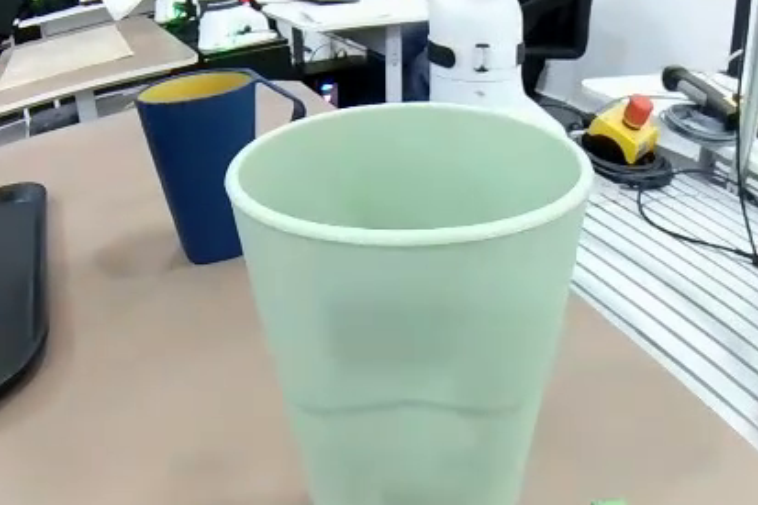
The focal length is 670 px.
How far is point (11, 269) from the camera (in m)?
0.443
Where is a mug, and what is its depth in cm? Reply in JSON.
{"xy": [210, 155], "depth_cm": 38.6}
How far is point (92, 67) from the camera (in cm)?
159.9
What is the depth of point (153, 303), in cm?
40.0
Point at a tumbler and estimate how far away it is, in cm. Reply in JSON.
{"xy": [412, 349], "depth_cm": 13.8}
